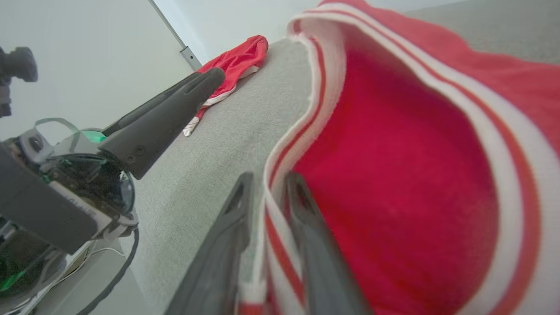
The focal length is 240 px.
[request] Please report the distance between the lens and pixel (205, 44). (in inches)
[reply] Depth: 37.7 inches.
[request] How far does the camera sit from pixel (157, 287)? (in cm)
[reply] Around 19.7 centimeters.
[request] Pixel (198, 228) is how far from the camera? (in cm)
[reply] It's roughly 21.4 centimeters from the lens.
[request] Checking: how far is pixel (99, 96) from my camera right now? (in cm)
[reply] Close to 81.0 centimeters.
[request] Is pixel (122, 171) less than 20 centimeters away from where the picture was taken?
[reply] yes
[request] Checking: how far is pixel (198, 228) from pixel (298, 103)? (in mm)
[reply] Looks like 155 millimeters.
